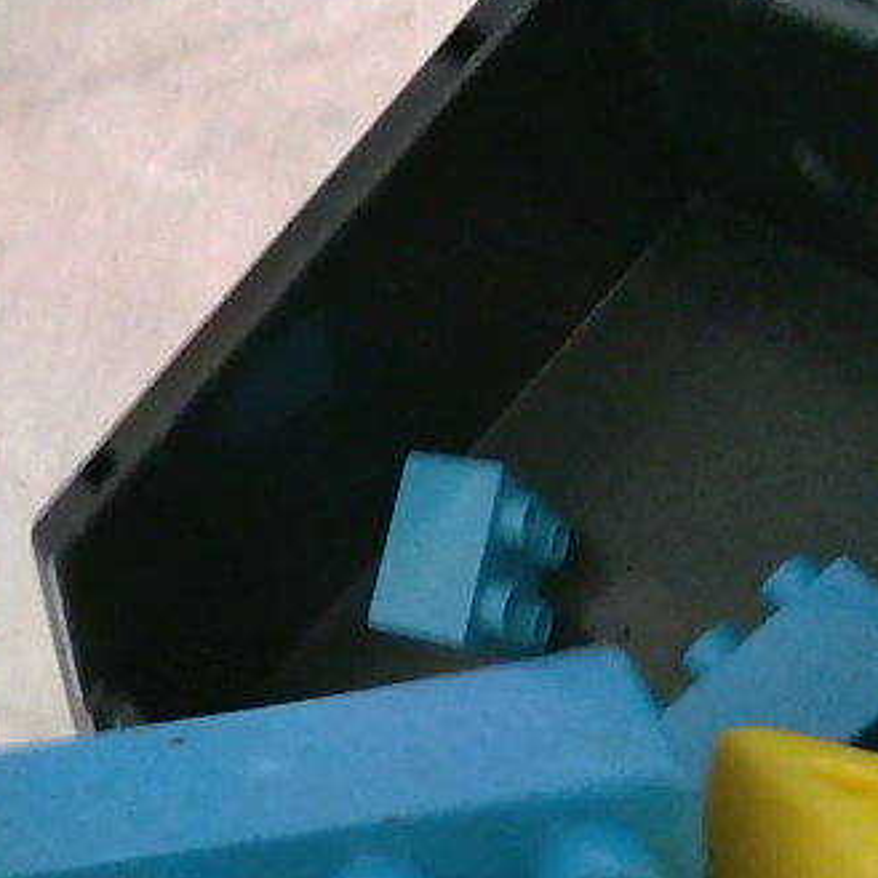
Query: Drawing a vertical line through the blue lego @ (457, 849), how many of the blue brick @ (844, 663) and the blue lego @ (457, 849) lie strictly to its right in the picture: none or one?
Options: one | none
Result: one
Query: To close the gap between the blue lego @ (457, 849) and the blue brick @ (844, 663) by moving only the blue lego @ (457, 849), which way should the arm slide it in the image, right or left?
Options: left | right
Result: right
